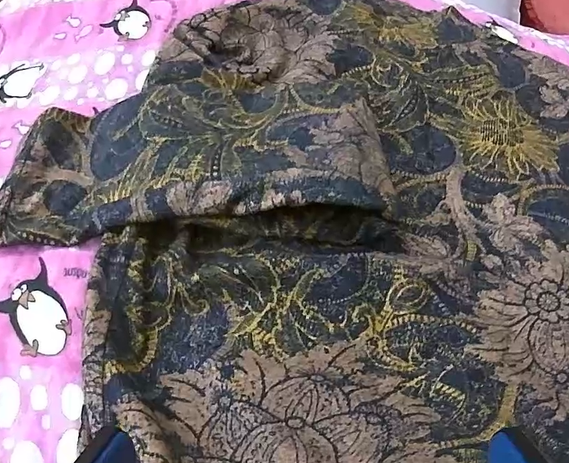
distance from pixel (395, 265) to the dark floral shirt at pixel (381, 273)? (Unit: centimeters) around 0.8 cm
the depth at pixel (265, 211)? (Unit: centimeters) around 20.6 cm
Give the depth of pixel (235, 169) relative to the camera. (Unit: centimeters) around 21.1 cm
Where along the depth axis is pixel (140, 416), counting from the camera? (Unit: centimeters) around 14.8 cm
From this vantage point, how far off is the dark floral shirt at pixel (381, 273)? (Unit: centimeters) around 19.5 cm
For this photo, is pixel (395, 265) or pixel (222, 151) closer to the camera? pixel (395, 265)
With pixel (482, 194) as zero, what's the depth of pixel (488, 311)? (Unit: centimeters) around -6.3 cm
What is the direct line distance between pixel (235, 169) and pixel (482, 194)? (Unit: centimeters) around 15.8 cm
